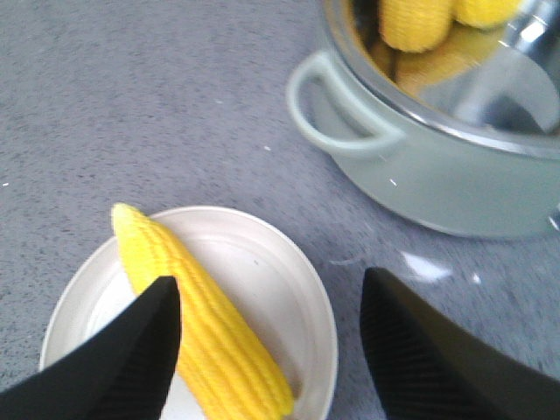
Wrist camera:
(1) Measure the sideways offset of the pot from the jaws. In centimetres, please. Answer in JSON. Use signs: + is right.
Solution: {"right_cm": 9.4}
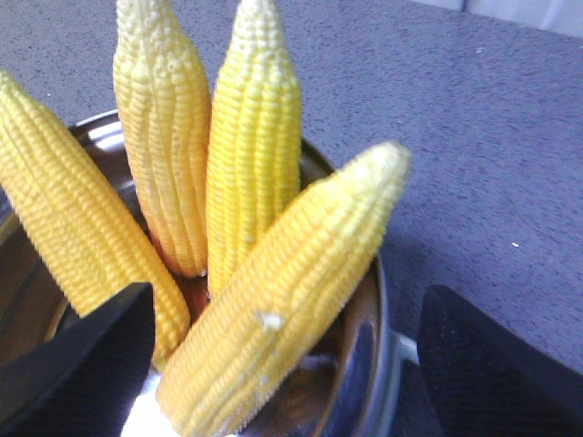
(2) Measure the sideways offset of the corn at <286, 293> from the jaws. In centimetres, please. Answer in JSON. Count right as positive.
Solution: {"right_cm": -0.2}
